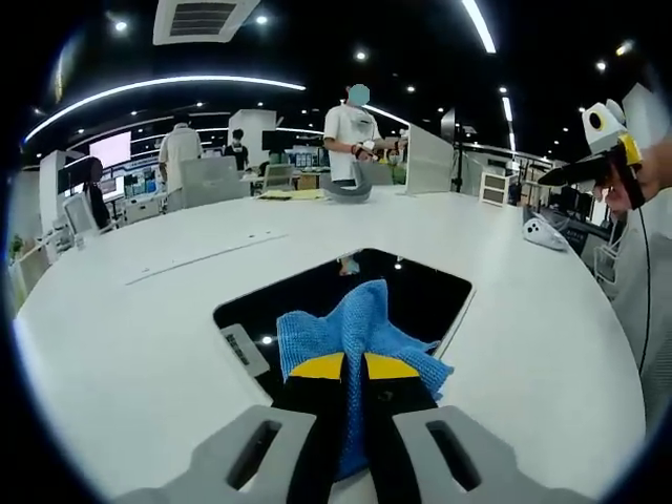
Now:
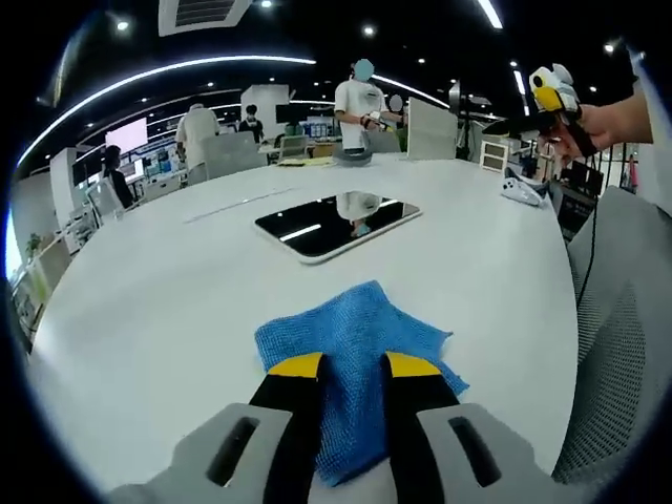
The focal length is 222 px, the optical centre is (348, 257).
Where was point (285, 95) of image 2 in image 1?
[272, 121]
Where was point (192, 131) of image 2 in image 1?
[174, 152]
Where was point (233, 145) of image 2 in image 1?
[216, 171]
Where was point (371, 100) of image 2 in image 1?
[363, 127]
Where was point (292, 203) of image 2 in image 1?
[277, 266]
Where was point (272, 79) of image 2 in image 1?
[261, 104]
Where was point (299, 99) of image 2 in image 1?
[286, 126]
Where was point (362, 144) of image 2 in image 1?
[353, 175]
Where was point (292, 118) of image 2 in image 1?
[278, 145]
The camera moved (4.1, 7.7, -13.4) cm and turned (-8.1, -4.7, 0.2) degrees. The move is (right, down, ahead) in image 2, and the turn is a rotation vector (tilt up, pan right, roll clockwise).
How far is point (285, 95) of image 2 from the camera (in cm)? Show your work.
In image 1: (272, 121)
Lens distortion: too large to triangulate
Depth by eye ~ 461.0 cm
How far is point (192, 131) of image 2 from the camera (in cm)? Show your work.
In image 1: (174, 152)
Lens distortion: too large to triangulate
Depth by eye ~ 150.7 cm
